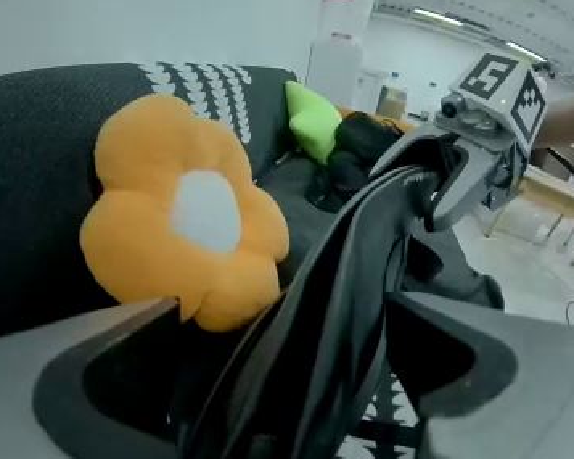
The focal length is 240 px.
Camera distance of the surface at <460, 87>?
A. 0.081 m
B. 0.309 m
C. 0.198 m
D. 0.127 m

C.

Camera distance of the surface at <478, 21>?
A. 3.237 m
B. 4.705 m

A.

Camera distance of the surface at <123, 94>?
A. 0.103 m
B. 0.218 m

B.

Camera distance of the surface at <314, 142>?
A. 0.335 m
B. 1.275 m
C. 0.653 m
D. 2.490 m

C.

